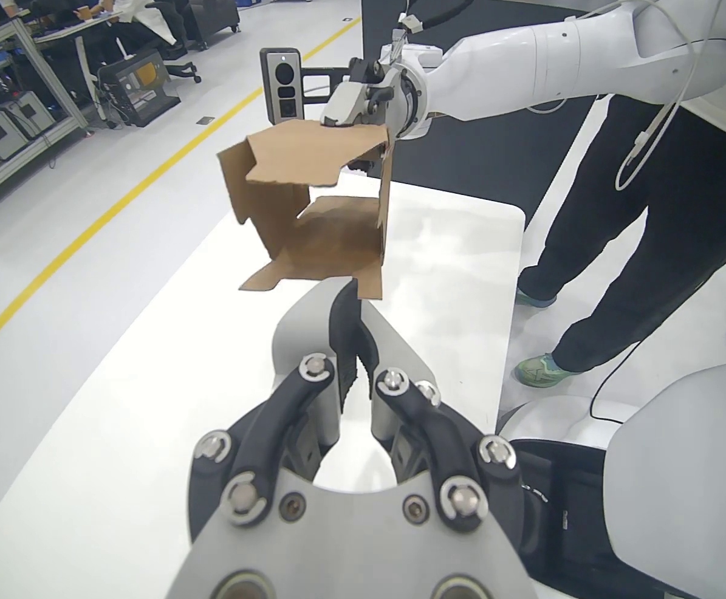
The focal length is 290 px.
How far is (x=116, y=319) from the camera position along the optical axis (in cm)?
125.1

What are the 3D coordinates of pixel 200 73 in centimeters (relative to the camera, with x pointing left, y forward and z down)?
(169.5, 286.9, -237.2)

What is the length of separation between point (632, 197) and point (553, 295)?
22.47 inches

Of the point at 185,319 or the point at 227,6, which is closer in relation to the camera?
the point at 185,319

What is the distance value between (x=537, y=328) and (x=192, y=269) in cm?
124.2

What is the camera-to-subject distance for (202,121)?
2246 mm

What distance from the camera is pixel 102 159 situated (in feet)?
6.60

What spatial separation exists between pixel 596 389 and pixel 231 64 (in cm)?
410.9

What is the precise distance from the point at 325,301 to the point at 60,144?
359.6 centimetres

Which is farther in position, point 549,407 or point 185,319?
point 549,407

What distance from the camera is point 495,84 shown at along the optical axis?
0.31 metres

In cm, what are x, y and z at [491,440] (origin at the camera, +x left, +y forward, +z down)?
(-3.3, 7.5, 3.7)

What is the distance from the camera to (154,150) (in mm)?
2030

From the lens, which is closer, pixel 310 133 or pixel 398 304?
pixel 310 133

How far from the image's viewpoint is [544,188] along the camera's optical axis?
109.2 cm

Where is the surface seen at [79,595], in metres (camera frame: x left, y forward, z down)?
(0.337, 0.277, 0.353)

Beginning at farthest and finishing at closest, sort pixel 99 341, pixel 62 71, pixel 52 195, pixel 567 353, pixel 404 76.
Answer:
pixel 62 71
pixel 52 195
pixel 99 341
pixel 567 353
pixel 404 76

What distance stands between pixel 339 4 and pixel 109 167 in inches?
175.65

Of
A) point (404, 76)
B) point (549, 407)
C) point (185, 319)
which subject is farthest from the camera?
point (549, 407)

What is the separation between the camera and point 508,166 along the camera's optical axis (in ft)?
3.54

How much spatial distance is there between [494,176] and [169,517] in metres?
1.32

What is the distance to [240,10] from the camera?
14.406 ft

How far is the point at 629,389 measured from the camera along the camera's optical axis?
104.0cm
